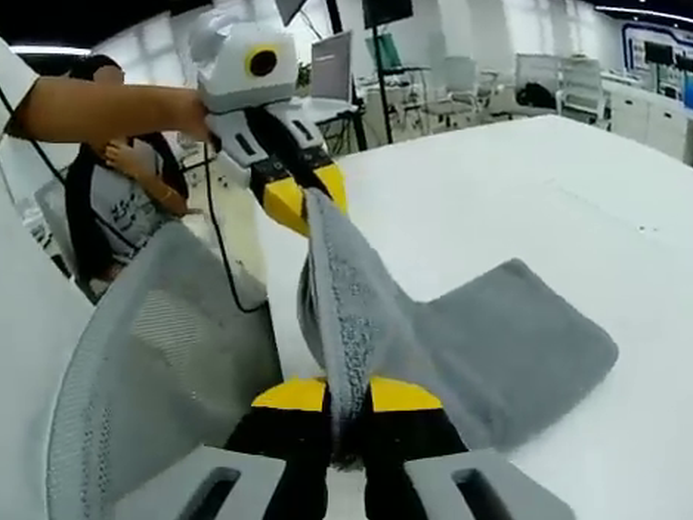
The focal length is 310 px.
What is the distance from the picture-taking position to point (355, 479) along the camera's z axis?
21.2cm

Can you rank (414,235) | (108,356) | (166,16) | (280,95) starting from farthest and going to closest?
(166,16) → (414,235) → (280,95) → (108,356)

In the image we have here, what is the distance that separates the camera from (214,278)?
36.0 centimetres

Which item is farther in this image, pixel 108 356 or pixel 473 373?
pixel 473 373

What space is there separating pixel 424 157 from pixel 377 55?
4.779ft

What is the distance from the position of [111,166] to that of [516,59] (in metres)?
3.277

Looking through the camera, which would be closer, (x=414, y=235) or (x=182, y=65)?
(x=414, y=235)

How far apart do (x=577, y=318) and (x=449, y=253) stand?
203 millimetres

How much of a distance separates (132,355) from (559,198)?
0.673 meters

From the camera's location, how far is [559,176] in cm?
55.5

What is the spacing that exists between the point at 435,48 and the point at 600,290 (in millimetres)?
5349

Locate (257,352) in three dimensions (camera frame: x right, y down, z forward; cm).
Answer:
(-10.1, 10.7, 34.1)

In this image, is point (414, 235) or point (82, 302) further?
point (82, 302)

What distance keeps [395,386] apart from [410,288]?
0.292m

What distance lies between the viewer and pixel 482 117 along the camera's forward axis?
3.229 meters

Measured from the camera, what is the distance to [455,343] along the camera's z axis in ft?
0.986

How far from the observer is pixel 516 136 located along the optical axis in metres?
0.814

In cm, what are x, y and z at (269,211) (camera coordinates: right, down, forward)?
(-5.2, -3.2, 20.6)

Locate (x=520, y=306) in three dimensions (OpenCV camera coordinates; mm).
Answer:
(199, 56, 317)

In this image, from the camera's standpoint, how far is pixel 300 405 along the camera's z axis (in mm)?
91

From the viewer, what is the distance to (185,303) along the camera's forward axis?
299 mm

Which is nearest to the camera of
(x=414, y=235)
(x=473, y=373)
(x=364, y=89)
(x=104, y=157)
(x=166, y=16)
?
(x=473, y=373)

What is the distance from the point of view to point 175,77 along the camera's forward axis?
10.814 feet
